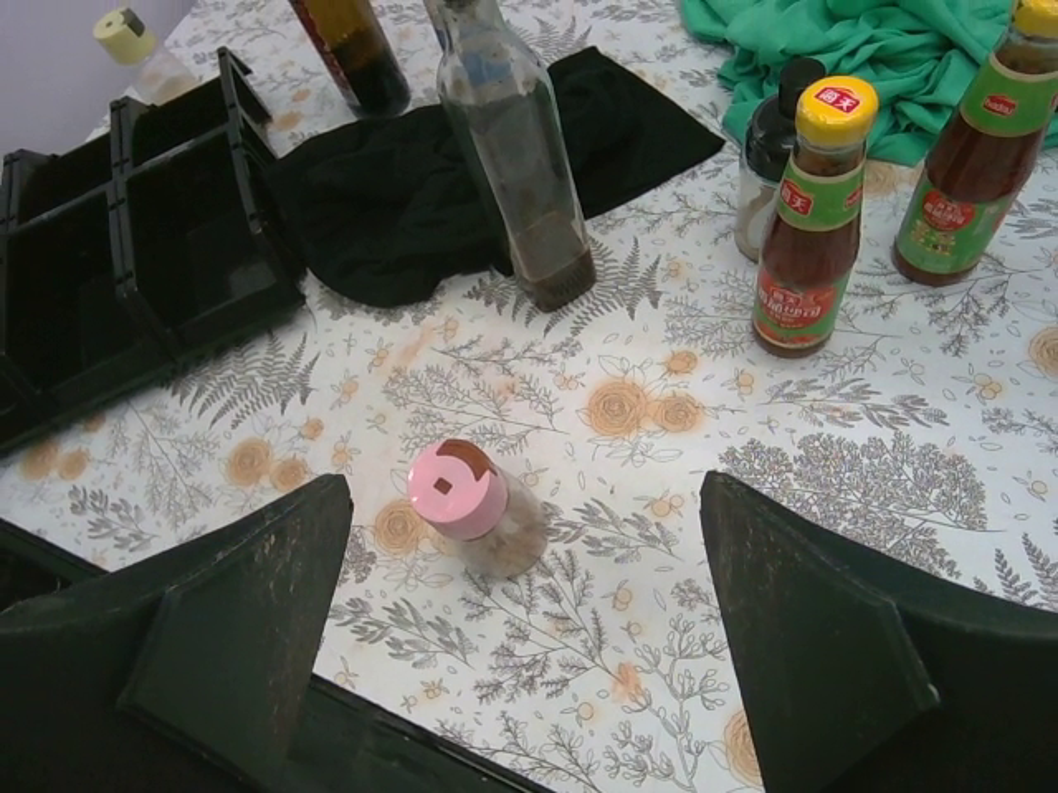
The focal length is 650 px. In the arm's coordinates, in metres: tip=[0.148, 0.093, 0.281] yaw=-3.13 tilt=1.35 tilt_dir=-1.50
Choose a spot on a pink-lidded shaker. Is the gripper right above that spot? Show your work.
Pink-lidded shaker: pixel (490, 516)
Spot straight below the gripper: (640, 638)
Gap right in the picture ≈ -0.066 m
Gap up in the picture ≈ 0.053 m
Picture right, in the arm's axes = (cos(yaw), sin(yaw)) = (cos(-3.13), sin(-3.13)) = (-1.000, -0.012)
Picture up, in the arm's axes = (-sin(yaw), cos(yaw)) = (0.012, -1.000)
Move = gap right × picture right + gap up × picture up = -0.066 × (-1.000, -0.012) + 0.053 × (0.012, -1.000) = (0.067, -0.052) m
Target = tip + move = (0.148, 0.093) + (0.067, -0.052) = (0.215, 0.041) m
Distance to move = √(0.067² + (-0.052)²) = 0.085 m
Lined up (within 0.02 m)? 0.085 ≥ 0.02, so no
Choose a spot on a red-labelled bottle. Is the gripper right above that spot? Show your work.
Red-labelled bottle: pixel (986, 149)
Spot straight below the gripper: (640, 638)
Gap right in the picture ≈ 0.211 m
Gap up in the picture ≈ 0.224 m
Picture right, in the arm's axes = (cos(yaw), sin(yaw)) = (cos(-3.13), sin(-3.13)) = (-1.000, -0.012)
Picture up, in the arm's axes = (-sin(yaw), cos(yaw)) = (0.012, -1.000)
Move = gap right × picture right + gap up × picture up = 0.211 × (-1.000, -0.012) + 0.224 × (0.012, -1.000) = (-0.208, -0.227) m
Target = tip + move = (0.148, 0.093) + (-0.208, -0.227) = (-0.060, -0.134) m
Distance to move = √((-0.208)² + (-0.227)²) = 0.308 m
Lined up (within 0.02 m)? 0.308 ≥ 0.02, so no
